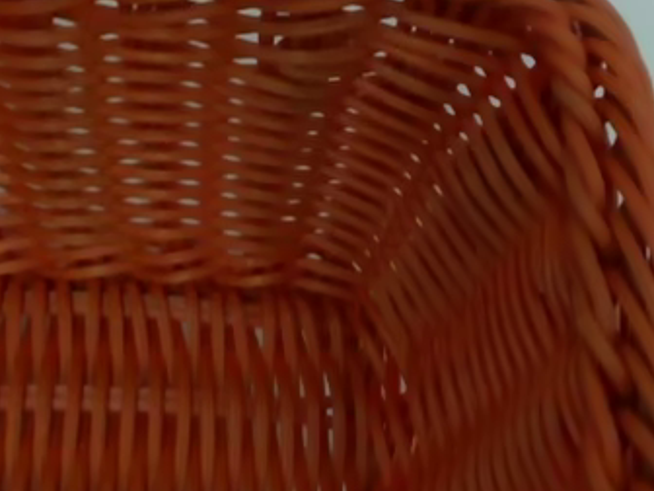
The spot at column 329, row 293 has a depth from the camera of 31.5 cm.
Measured from the camera, the spot at column 290, row 404 is 30.5 cm away.
From the lens, the spot at column 213, row 476 is about 29.5 cm away.
The Euclidean distance from the spot at column 242, row 439 to the spot at column 94, row 336 measures 4.7 cm.
